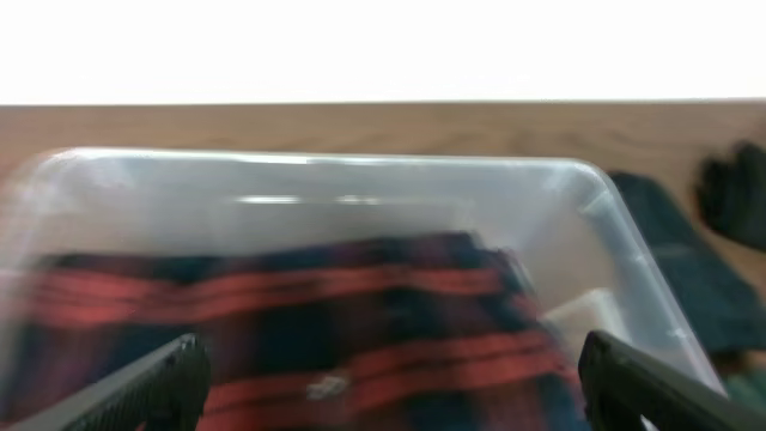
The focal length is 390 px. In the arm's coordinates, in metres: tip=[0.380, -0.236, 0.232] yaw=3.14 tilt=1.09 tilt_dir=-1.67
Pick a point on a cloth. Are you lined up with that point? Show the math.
Cloth: pixel (376, 334)
Spot straight below the gripper: (342, 422)
Error right in the picture: about 0.016 m
Error up in the picture: about 0.045 m
Picture right, in the arm's axes = (cos(yaw), sin(yaw)) = (cos(3.14), sin(3.14)) = (-1.000, 0.002)
Picture up, in the arm's axes = (-sin(yaw), cos(yaw)) = (-0.002, -1.000)
Move = error right * picture right + error up * picture up = 0.016 * (-1.000, 0.002) + 0.045 * (-0.002, -1.000) = (-0.016, -0.045) m
Goal = tip + move = (0.380, -0.236) + (-0.016, -0.045) = (0.364, -0.281) m
Length of the move = sqrt((-0.016)^2 + (-0.045)^2) = 0.048 m
Lined up (within 0.02 m)? 0.048 >= 0.02, so no
